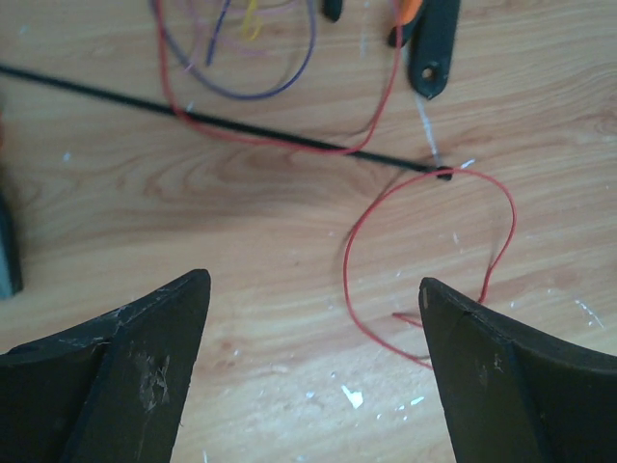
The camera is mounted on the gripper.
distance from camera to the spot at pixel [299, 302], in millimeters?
217 mm.
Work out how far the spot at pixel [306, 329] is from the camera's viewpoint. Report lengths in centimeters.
22.0 cm.
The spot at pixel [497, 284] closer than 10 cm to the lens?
No.
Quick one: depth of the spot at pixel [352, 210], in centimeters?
21.9 cm.
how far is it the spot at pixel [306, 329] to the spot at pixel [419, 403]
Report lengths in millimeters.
92 mm.
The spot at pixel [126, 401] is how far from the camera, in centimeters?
8.6 cm.
